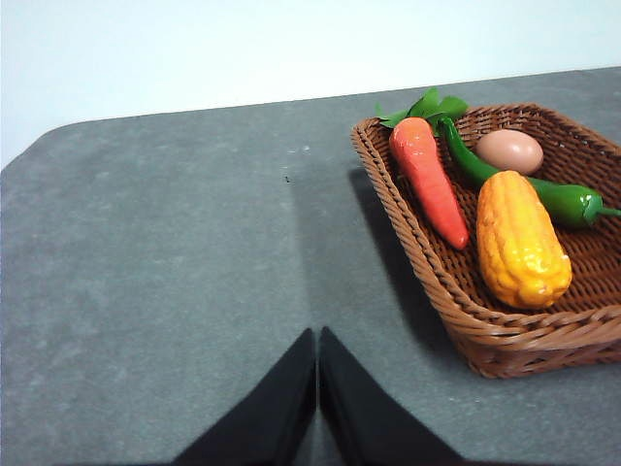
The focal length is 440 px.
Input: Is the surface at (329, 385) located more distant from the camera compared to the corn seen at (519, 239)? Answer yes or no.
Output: No
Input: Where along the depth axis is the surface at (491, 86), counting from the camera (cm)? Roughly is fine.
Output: About 72 centimetres
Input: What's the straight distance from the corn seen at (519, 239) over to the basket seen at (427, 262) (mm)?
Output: About 66 millimetres
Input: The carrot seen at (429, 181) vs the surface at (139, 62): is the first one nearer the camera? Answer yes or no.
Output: Yes
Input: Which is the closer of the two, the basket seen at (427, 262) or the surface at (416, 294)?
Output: The basket seen at (427, 262)
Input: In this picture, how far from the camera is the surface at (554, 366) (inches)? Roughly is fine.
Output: About 10 inches
